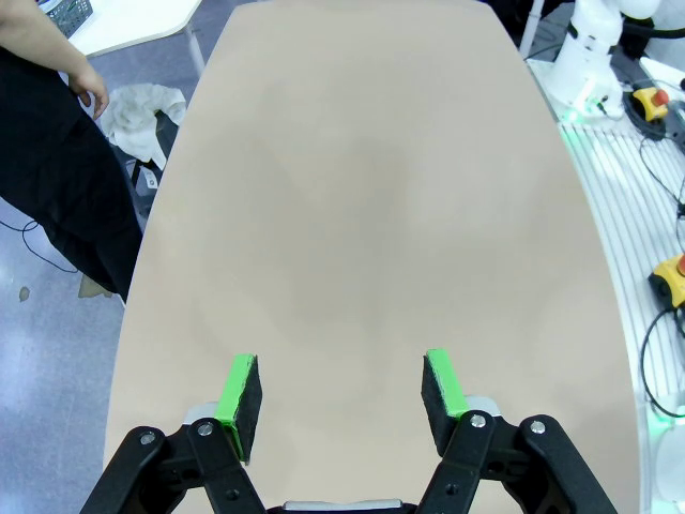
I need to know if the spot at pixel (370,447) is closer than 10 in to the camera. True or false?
false
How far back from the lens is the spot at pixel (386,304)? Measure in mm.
about 408 mm
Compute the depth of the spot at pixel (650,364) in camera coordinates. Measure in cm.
about 47.6 cm
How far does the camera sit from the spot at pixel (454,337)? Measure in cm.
about 38.8 cm
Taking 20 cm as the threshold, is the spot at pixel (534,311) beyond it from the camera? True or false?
true
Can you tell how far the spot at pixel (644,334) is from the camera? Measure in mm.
about 505 mm
